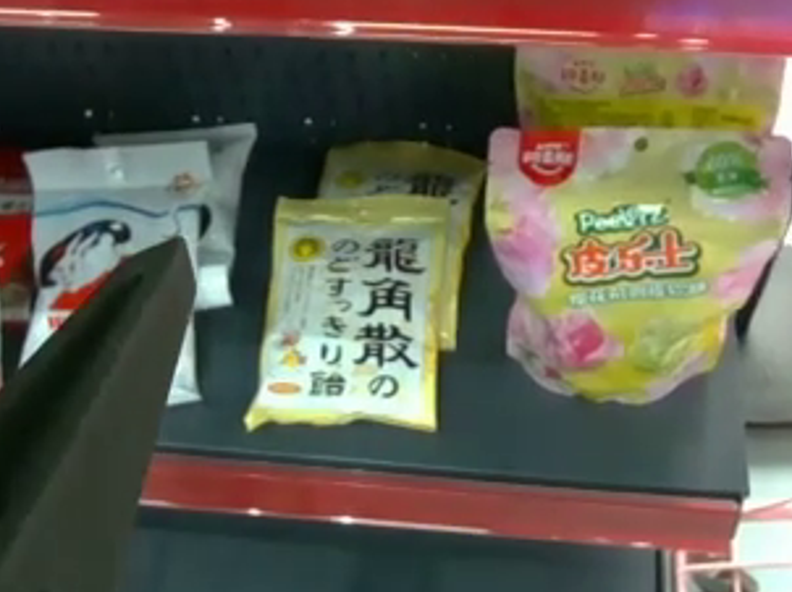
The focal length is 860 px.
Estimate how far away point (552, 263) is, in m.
0.520
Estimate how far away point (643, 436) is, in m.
0.606
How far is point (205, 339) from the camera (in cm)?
64.0
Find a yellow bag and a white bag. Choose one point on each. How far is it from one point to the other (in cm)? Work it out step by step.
Yellow bag: pixel (347, 360), depth ≈ 60.7 cm
White bag: pixel (116, 195), depth ≈ 65.2 cm
Difference across the image ≈ 21.9 cm
Depth difference = 65.2 − 60.7 = 4.5 cm
Straight-line distance = √(difference across the image² + depth difference²) = √(21.9² + 4.5²) = 22.4 cm
